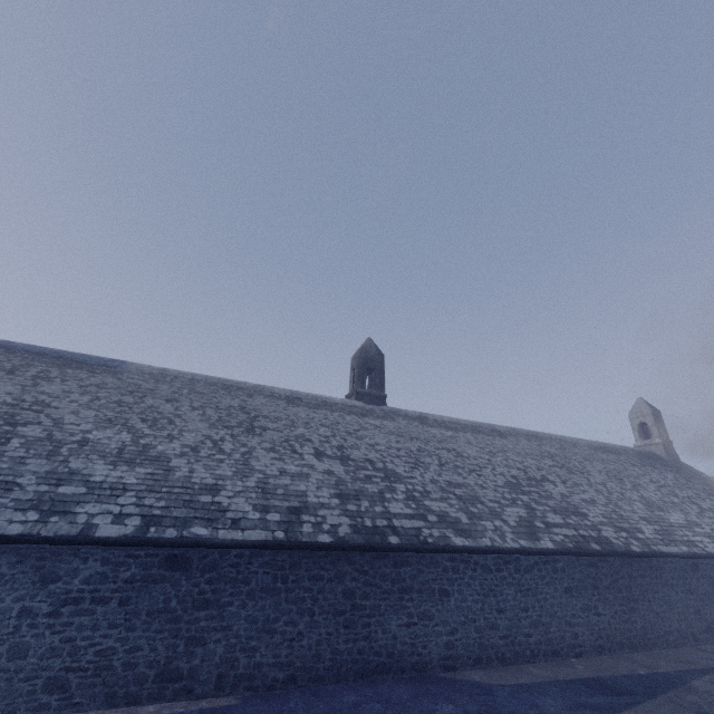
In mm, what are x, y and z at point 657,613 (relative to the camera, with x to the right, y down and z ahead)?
(10514, 8954, 12484)

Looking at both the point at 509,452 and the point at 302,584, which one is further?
the point at 509,452

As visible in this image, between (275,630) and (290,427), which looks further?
(290,427)

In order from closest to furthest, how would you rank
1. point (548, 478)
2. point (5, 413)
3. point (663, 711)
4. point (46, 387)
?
point (663, 711) < point (5, 413) < point (46, 387) < point (548, 478)

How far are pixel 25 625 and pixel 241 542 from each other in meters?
3.97

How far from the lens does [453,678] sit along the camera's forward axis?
883cm

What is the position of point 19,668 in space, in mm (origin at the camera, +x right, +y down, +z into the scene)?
(-6145, 5677, 6500)

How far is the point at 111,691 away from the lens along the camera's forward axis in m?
6.82

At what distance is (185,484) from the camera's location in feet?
31.3

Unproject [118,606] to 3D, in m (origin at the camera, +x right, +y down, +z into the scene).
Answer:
(-4.88, 5.11, 7.32)

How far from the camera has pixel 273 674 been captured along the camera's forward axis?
25.8ft

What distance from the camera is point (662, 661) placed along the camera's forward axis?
35.6ft

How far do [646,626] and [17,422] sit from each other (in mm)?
20644

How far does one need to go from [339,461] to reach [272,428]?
2884mm

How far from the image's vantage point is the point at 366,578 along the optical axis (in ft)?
30.6

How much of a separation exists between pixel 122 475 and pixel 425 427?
1343 centimetres

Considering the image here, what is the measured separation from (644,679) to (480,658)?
4195 mm

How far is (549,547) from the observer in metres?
11.7

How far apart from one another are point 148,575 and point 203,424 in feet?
17.6

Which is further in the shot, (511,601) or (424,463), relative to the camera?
(424,463)

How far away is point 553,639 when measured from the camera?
10.6 metres

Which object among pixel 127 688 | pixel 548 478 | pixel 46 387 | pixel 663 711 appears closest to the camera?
pixel 127 688

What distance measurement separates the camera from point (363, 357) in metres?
19.7
